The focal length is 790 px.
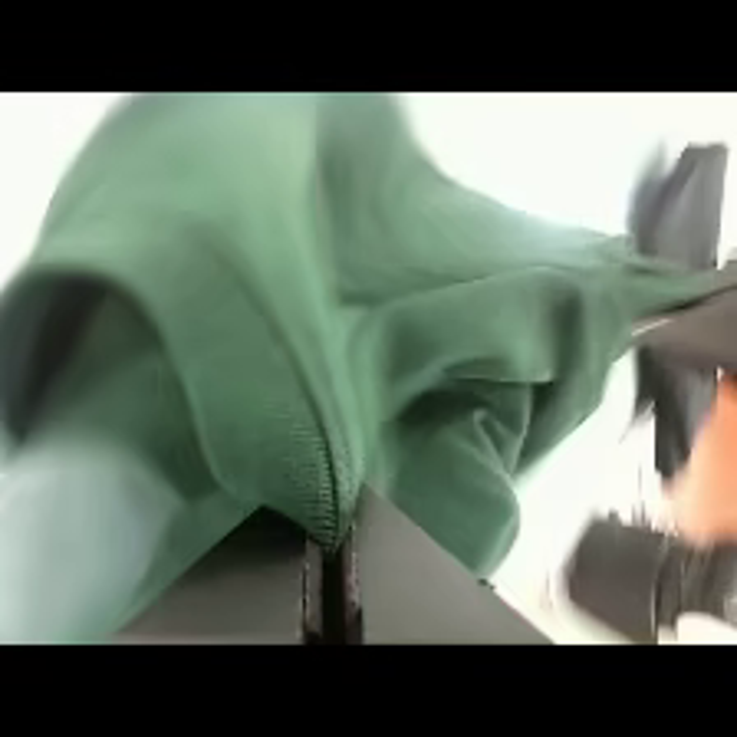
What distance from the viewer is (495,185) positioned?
51.9 cm

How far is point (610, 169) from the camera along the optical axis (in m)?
0.653

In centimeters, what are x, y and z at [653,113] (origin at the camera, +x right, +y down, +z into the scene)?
(27.8, -24.1, 71.1)

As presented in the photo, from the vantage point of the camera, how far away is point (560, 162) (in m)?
0.587

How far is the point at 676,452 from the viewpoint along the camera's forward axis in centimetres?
79.7

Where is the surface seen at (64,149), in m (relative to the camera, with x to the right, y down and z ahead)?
(-0.101, -0.084, 0.287)

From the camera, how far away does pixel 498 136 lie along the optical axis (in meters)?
0.516

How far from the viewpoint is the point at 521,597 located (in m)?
0.626

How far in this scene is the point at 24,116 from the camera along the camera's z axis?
0.904 feet

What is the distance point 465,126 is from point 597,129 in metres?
0.197

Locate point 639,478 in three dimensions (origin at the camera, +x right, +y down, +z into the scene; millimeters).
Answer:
(294, 97, 783)

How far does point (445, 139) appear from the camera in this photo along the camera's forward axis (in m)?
0.473

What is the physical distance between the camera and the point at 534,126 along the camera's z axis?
1.814 feet
